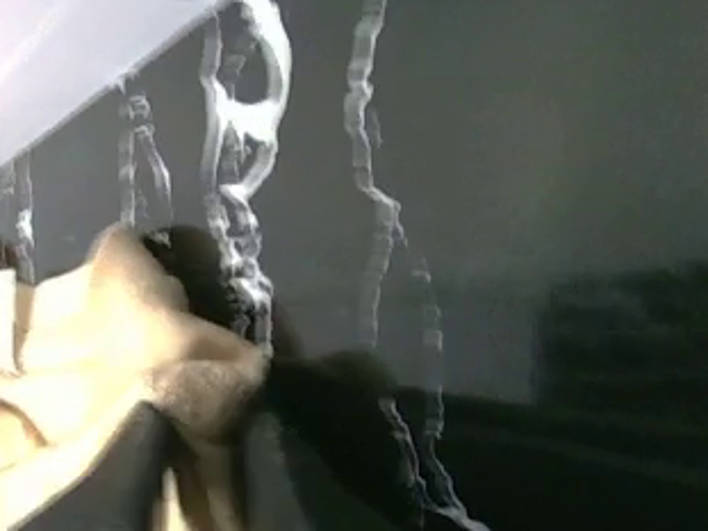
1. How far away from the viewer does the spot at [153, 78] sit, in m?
0.188
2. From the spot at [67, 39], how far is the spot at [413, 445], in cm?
11.2
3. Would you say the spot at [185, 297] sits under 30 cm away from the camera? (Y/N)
Y
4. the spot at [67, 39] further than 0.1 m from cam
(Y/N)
Y
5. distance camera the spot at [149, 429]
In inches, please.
4.9
